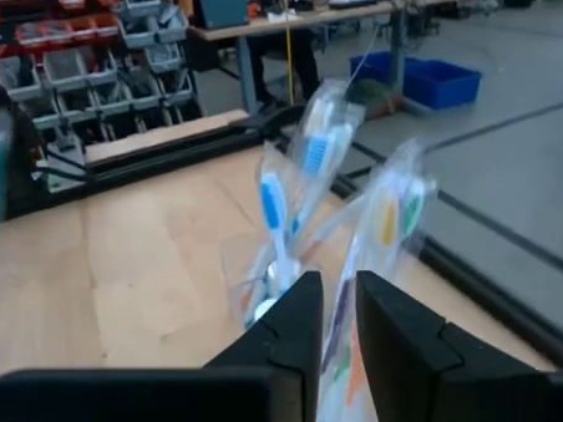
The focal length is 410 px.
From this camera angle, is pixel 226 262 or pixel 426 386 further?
pixel 226 262

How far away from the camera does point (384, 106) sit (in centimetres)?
291.2

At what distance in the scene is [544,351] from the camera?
29.7cm

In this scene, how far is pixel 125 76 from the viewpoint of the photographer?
2034 millimetres

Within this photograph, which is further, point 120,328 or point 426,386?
point 120,328

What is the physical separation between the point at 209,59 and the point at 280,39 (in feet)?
4.519

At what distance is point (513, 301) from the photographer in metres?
0.325

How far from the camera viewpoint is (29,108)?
1858 mm

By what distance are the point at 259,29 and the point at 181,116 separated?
2.014ft

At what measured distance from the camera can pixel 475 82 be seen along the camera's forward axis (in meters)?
2.928

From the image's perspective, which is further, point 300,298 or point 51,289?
point 51,289

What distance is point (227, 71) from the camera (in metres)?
3.853

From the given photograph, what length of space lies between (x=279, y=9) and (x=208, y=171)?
1.996 meters

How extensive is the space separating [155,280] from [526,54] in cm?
461.7

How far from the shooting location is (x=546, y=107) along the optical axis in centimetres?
277.6

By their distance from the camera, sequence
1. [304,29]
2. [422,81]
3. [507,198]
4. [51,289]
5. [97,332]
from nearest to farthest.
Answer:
[97,332] → [51,289] → [507,198] → [304,29] → [422,81]

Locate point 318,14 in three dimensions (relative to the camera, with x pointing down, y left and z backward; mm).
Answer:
(-1065, -201, -2183)

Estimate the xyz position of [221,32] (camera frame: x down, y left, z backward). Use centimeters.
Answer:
(-88.2, 29.7, -201.7)

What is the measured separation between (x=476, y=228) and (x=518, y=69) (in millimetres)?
2578

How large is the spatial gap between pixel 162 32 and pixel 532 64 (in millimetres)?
3382

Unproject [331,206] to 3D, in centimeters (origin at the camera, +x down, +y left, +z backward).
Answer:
(-0.6, -6.3, -49.7)

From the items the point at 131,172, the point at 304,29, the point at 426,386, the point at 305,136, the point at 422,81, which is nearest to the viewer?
the point at 426,386

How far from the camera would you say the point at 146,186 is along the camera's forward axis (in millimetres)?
585
